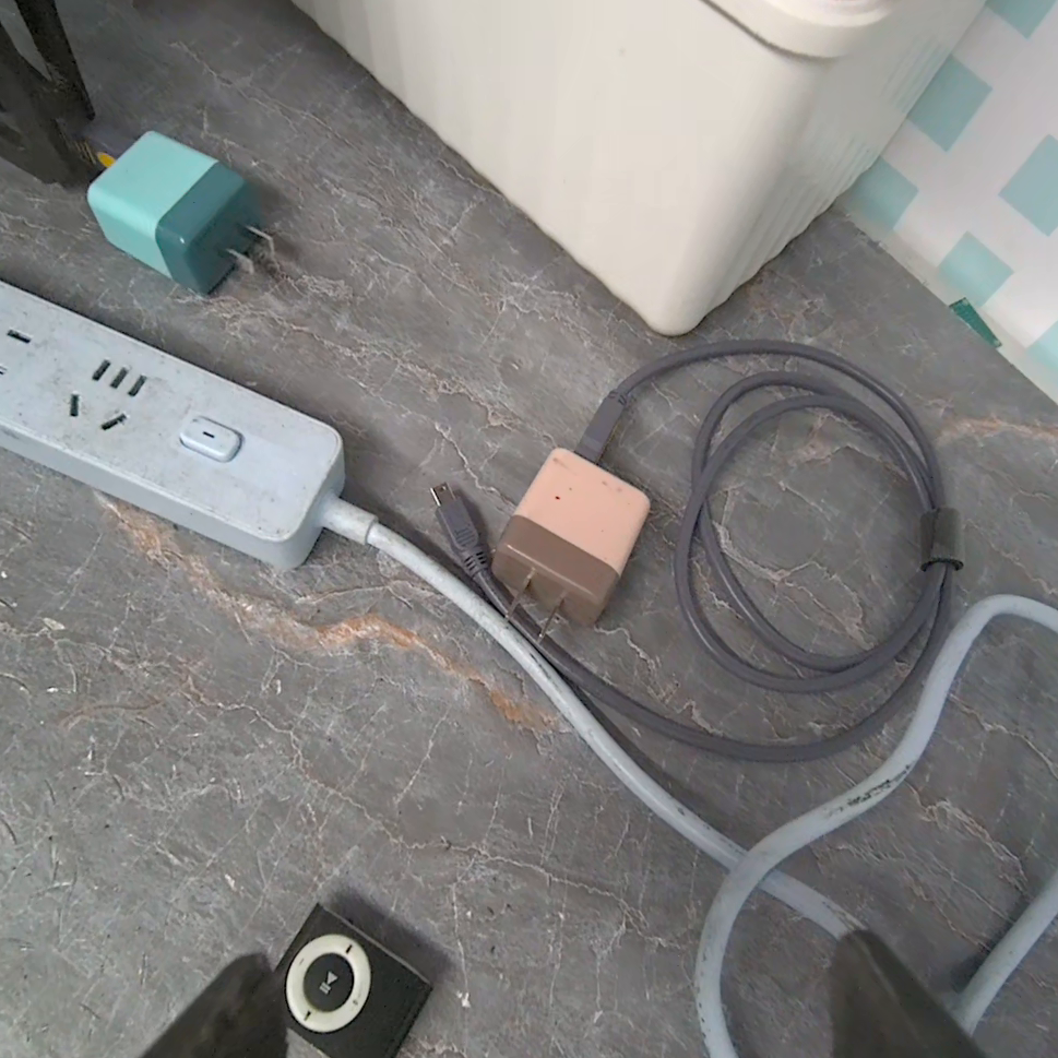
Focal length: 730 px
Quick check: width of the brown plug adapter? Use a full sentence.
The real width of the brown plug adapter is roughly 40 millimetres.
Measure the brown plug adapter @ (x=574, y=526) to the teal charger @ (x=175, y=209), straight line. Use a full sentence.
The segment joining the brown plug adapter @ (x=574, y=526) and the teal charger @ (x=175, y=209) has a length of 181 millimetres.
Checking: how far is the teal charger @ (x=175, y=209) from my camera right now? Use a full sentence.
From the lens, the teal charger @ (x=175, y=209) is about 266 millimetres away.
